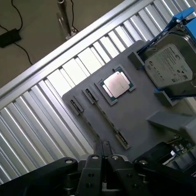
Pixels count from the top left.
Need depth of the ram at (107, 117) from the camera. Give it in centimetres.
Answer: approximately 33.1 cm
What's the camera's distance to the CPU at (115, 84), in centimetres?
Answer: approximately 32.1 cm
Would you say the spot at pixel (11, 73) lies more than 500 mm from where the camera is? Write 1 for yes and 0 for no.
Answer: 1
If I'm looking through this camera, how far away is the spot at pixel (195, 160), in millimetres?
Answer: approximately 351 mm
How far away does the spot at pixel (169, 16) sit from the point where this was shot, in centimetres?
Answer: approximately 35.6 cm
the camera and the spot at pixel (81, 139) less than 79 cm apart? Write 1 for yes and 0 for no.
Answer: 1
